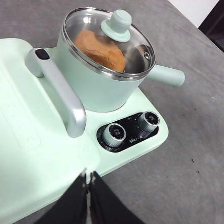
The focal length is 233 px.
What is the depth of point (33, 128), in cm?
29.3
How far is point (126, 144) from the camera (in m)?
0.371
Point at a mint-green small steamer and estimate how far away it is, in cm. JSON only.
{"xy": [95, 85], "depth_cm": 34.1}
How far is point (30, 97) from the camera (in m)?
0.320
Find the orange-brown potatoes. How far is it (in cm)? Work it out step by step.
Pixel: (100, 51)
Edges: (76, 37), (125, 63)
Size in the image = √((125 - 76)² + (63 - 37)²) = 55 px
Actual size ≈ 8.9 cm
Depth = focal length · actual size / size in the image = 233 · 8.9 / 55 = 37.7 cm
